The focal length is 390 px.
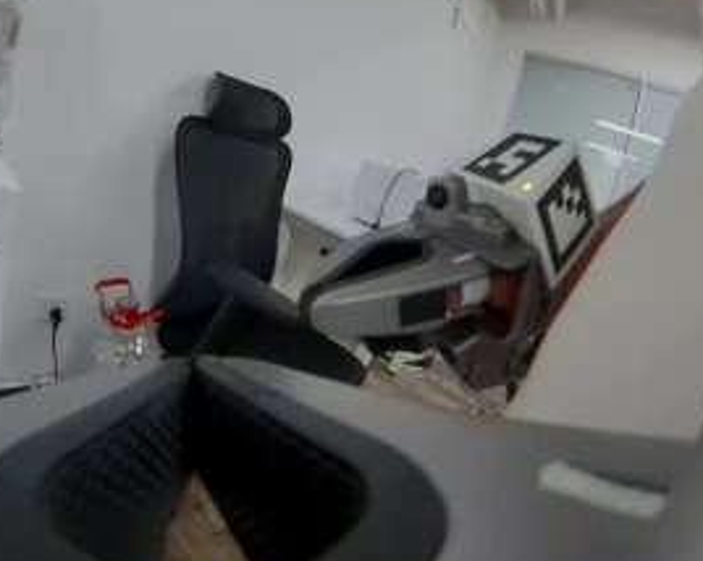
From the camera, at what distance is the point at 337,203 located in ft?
6.010

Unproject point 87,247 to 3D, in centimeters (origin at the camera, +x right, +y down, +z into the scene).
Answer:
(-70.1, -6.0, 92.1)

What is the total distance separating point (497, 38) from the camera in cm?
355.3

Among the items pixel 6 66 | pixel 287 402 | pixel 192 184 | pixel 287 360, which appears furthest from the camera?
pixel 287 360

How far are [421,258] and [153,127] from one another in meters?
0.949

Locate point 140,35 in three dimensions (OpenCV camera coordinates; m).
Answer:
(-0.481, -0.601, 0.749)

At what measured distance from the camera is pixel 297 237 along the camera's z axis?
164.1 centimetres

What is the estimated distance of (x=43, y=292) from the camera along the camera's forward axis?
2.835 feet

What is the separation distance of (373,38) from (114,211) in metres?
1.428

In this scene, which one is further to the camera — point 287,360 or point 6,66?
point 287,360

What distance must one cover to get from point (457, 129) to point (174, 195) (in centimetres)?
275.0

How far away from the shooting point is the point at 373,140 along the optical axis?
204.3 centimetres

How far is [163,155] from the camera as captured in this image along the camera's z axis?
997mm

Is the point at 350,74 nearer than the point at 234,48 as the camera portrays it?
No

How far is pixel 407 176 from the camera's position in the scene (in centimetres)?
158.9

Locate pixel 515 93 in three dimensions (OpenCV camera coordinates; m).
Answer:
(1.654, -1.637, 3.681)

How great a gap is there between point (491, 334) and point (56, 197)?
37.65 inches

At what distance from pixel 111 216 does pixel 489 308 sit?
1.005m

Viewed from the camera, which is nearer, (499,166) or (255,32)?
(499,166)

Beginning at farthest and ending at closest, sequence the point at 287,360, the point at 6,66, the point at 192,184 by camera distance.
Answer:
the point at 287,360 → the point at 192,184 → the point at 6,66

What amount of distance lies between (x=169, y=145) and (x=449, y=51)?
2309 millimetres

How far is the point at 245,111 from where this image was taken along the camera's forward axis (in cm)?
108.1

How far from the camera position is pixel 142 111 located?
86.6cm
